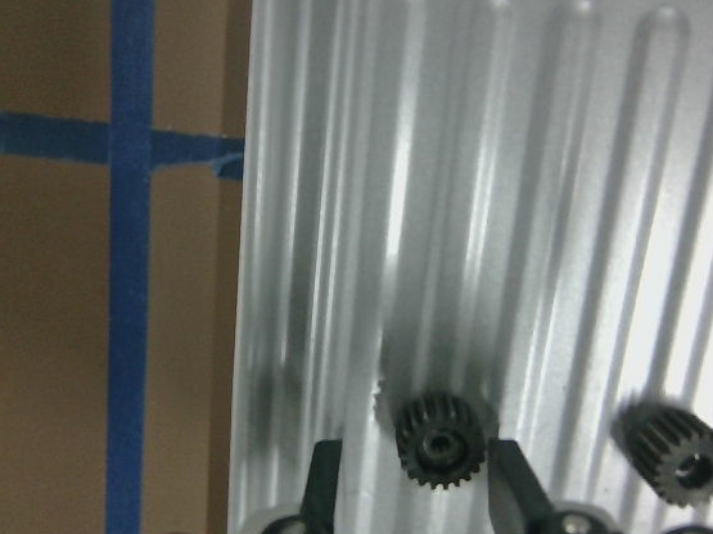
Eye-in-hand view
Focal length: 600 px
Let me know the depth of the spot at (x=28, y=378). 15.9 centimeters
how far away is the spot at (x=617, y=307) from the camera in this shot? 14.7 centimeters
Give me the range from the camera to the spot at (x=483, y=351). 15.1 centimeters
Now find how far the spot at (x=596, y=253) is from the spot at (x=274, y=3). 9.5 centimeters
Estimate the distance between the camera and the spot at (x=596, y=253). 14.4 centimeters
